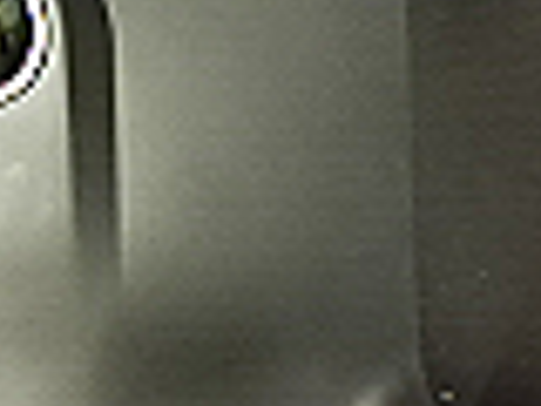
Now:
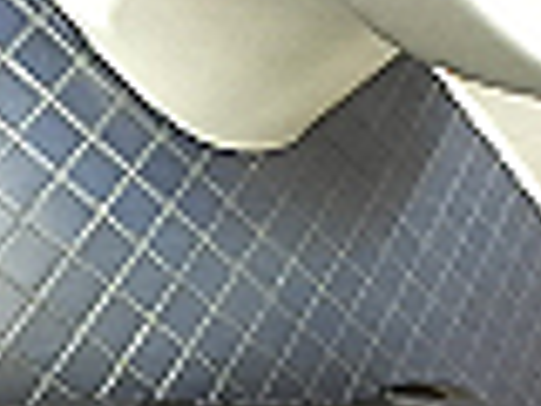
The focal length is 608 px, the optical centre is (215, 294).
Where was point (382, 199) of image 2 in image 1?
out of view
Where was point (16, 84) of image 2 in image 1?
out of view
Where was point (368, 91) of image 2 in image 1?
out of view
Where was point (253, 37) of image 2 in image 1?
out of view
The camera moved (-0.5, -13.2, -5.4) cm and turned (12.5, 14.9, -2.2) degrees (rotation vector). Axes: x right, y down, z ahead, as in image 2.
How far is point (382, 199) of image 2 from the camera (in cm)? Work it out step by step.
In image 1: out of view, so can't triangulate
Depth by eye ~ 81.3 cm
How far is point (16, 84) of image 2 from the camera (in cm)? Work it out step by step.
In image 1: out of view, so can't triangulate
Depth by eye ~ 58.0 cm
